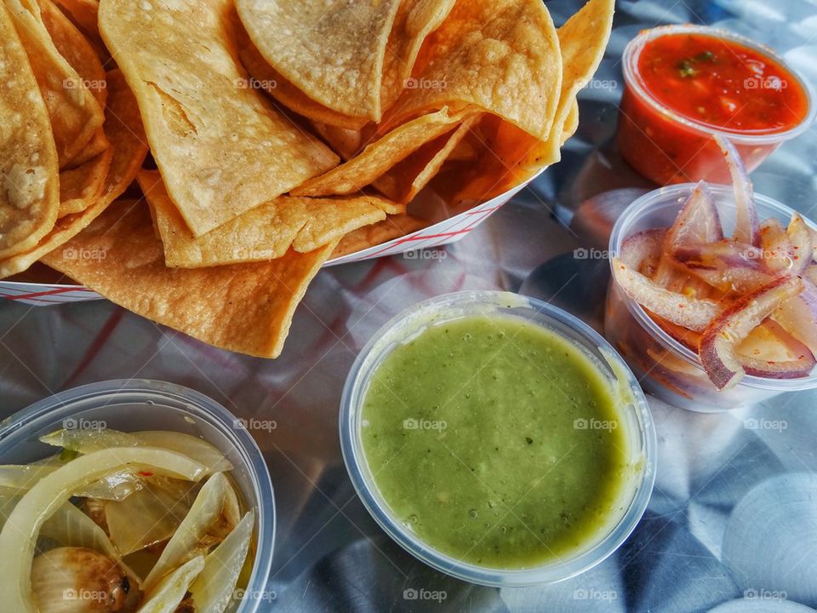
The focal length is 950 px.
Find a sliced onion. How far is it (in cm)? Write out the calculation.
Pixel: (140, 440)
Edges: (42, 437), (231, 464)
Size in pixels = √((231 − 42)² + (464 − 437)²) = 191 px
Real size ≈ 4.3 cm
Distance = focal length × real size / size in pixels = 950 × 4.3 / 191 = 21.4 cm
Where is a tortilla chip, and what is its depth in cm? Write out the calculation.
Pixel: (188, 290)
Edges: (50, 254), (293, 311)
Size in pixels = √((293 − 50)² + (311 − 254)²) = 250 px
Real size ≈ 5.8 cm
Distance = focal length × real size / size in pixels = 950 × 5.8 / 250 = 22.0 cm
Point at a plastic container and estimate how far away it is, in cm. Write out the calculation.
Pixel: (554, 324)
Edges: (360, 355), (643, 511)
Size in pixels = √((643 − 360)² + (511 − 355)²) = 323 px
Real size ≈ 7.7 cm
Distance = focal length × real size / size in pixels = 950 × 7.7 / 323 = 22.6 cm
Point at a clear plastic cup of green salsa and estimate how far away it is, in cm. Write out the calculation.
Pixel: (498, 439)
Edges: (355, 363), (641, 516)
Size in pixels = √((641 − 355)² + (516 − 363)²) = 324 px
Real size ≈ 7.6 cm
Distance = focal length × real size / size in pixels = 950 × 7.6 / 324 = 22.3 cm
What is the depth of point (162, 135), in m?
0.211
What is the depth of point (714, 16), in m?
0.347
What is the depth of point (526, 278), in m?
0.272
